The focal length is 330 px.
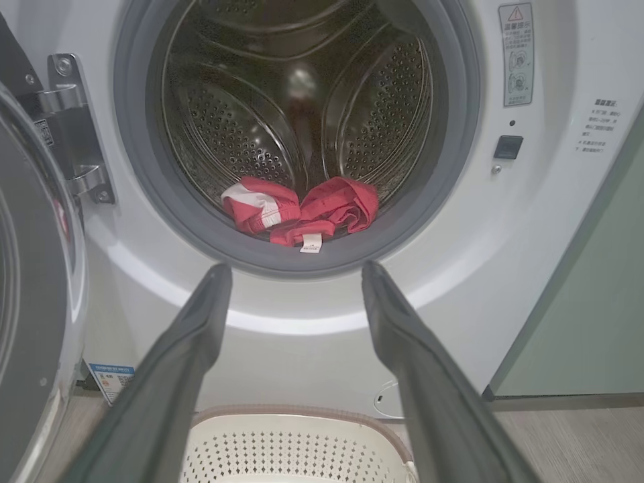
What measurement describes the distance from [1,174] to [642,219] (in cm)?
59.2

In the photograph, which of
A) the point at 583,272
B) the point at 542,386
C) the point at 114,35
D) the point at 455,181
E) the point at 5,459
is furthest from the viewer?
the point at 542,386

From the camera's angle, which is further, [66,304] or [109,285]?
[109,285]

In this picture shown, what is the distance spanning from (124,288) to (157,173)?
0.531ft

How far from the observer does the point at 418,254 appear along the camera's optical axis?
0.41m

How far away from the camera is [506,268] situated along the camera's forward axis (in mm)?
395

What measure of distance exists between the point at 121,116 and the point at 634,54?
46.1 centimetres

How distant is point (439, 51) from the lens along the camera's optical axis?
296mm

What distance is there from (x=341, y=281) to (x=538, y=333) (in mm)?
306

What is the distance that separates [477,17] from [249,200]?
0.31m

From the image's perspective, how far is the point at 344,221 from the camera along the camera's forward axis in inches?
17.63

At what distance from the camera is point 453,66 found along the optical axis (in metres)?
0.30

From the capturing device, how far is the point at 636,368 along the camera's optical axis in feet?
1.78

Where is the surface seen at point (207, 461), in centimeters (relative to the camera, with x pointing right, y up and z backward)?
(-16.7, -32.2, -45.3)

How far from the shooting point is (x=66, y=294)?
19.8 cm

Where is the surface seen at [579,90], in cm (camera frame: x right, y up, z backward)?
(22.5, 13.2, -29.4)

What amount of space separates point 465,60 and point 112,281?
1.482 feet

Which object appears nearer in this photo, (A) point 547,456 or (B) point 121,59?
(B) point 121,59

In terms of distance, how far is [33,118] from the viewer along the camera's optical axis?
0.845 ft

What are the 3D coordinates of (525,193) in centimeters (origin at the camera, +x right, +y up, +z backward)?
(21.3, 5.0, -35.3)

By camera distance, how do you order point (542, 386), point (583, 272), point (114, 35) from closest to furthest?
point (114, 35) → point (583, 272) → point (542, 386)

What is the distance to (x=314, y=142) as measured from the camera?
0.42m

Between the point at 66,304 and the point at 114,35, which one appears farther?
the point at 114,35
